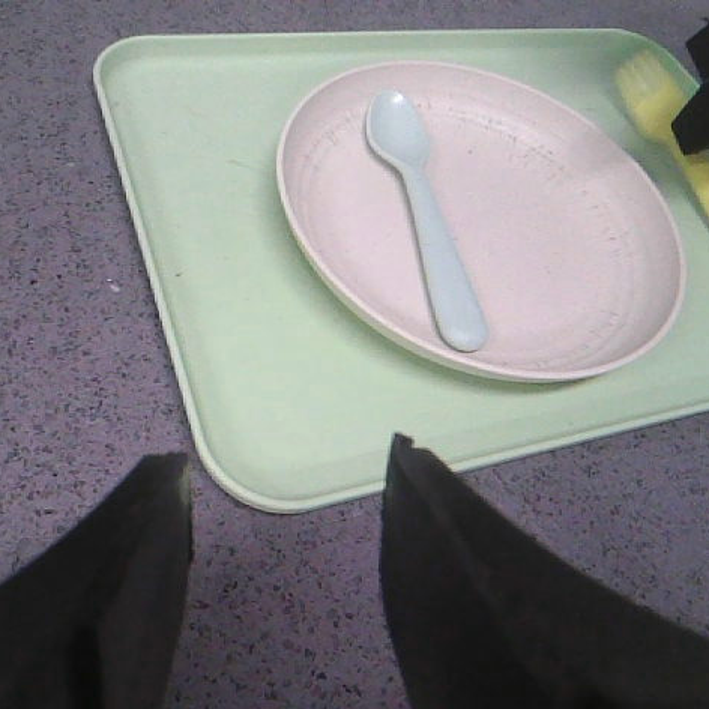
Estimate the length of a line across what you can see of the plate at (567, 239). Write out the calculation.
True size: about 19.4 cm
Edge pixels: (285, 126), (674, 320)
Size in pixels = sqrt((674 - 285)^2 + (320 - 126)^2) = 435 px
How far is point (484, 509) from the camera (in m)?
0.094
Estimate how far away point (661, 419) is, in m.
0.313
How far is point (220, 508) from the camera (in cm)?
26.7
